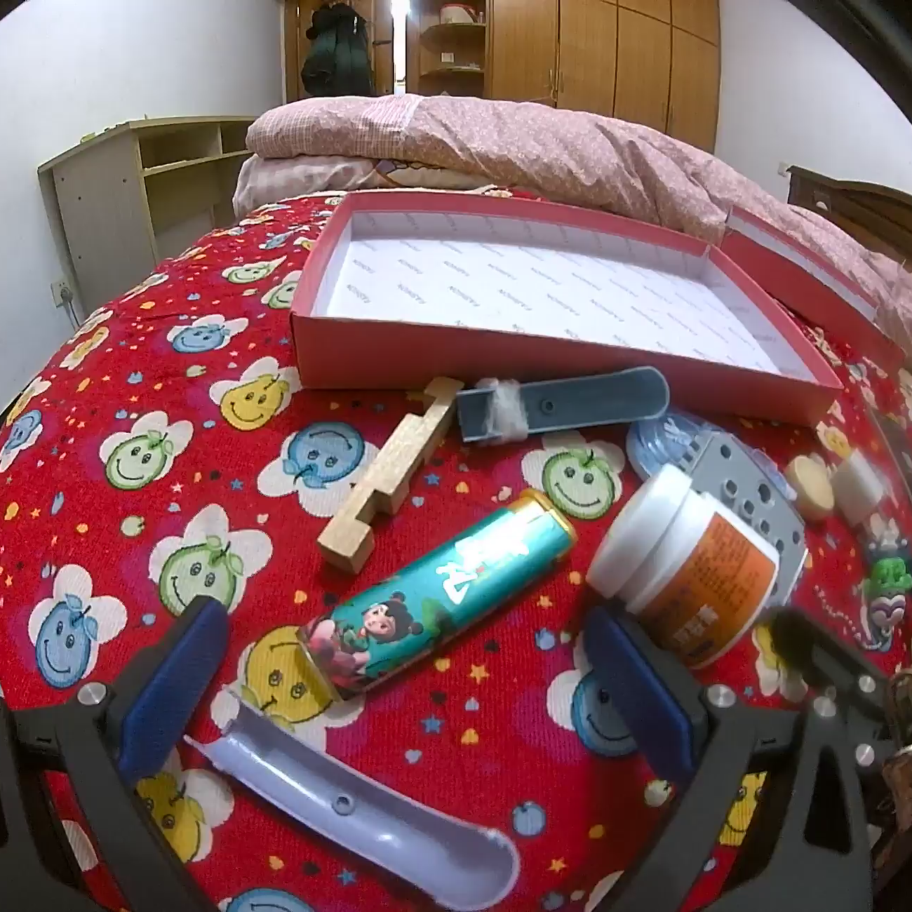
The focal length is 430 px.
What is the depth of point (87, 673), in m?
0.09
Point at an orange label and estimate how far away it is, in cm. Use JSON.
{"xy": [682, 562], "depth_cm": 7.9}
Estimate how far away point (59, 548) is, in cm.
11.2
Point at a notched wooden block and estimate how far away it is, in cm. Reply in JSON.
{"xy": [388, 471], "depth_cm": 12.5}
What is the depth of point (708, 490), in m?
0.11
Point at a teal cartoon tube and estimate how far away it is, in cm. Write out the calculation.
Pixel: (437, 597)
Endpoints: (421, 558), (464, 630)
Size in the image = √((464 - 421)² + (630 - 558)²) = 84 px
True size ≈ 2.1 cm
Depth = focal length × true size / size in the image = 430 × 2.1 / 84 = 10.8 cm
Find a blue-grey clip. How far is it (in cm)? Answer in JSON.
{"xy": [556, 411], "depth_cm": 14.2}
